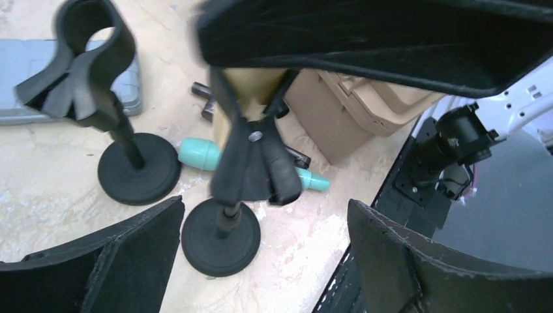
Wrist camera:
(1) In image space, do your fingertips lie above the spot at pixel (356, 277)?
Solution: Yes.
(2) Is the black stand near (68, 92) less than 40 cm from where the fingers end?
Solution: Yes.
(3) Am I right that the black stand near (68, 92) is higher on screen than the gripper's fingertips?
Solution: Yes.
